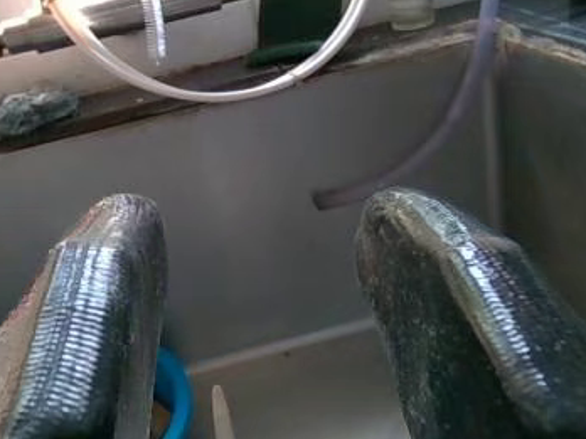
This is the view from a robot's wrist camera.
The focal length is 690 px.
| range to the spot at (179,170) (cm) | 48 |
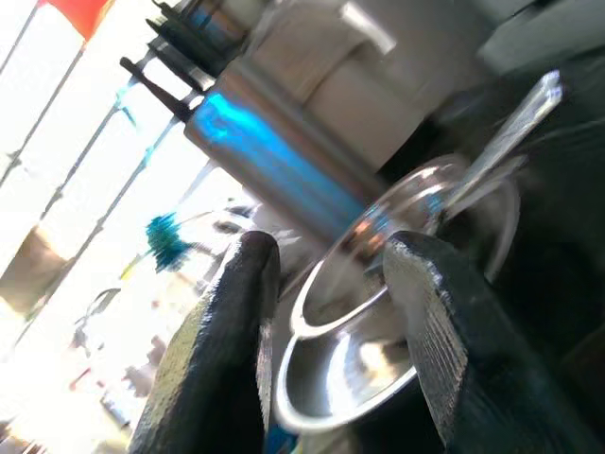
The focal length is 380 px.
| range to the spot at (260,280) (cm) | 7 |
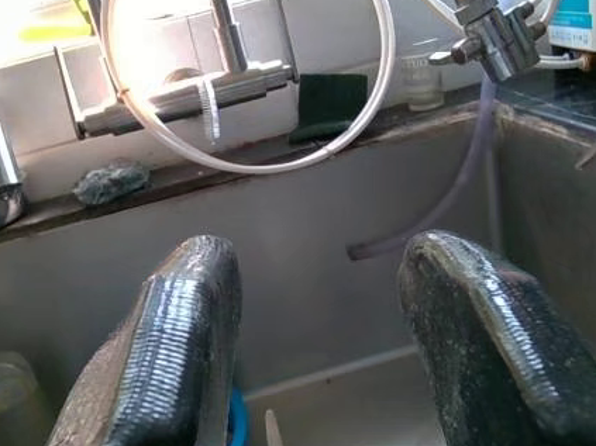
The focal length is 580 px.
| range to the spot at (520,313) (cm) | 7 |
